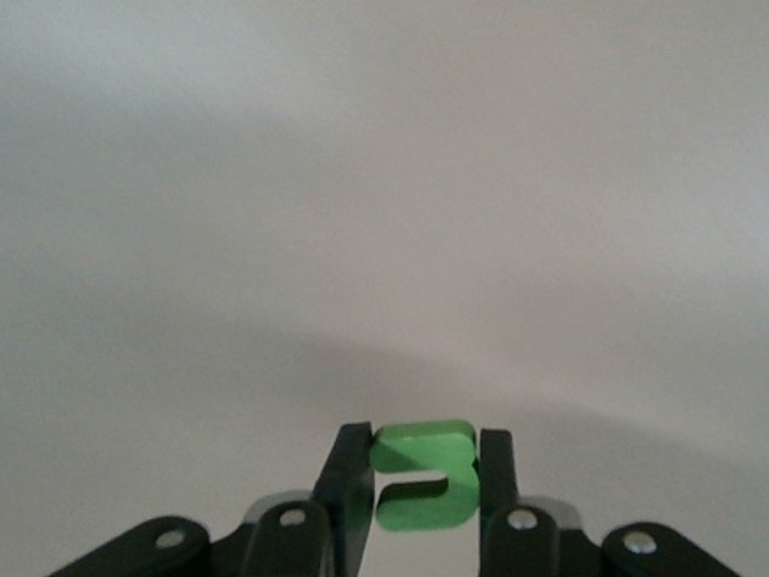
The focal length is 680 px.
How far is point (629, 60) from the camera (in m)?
0.210
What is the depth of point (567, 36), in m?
0.210
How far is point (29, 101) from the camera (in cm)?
21.7
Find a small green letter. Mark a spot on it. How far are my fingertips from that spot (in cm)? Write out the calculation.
Where the fingertips would meet: pixel (423, 492), depth ~ 16.4 cm
Small green letter: pixel (435, 445), depth ~ 14.3 cm
Forward = object depth - fingertip depth = 14.3 - 16.4 = -2.1 cm
Right of the fingertips ~ 0.4 cm
Down from the fingertips ~ -1.8 cm
Straight-line distance = sqrt(forward**2 + right**2 + down**2) = sqrt((-2.1)**2 + 0.4**2 + (-1.8)**2) = 2.8 cm
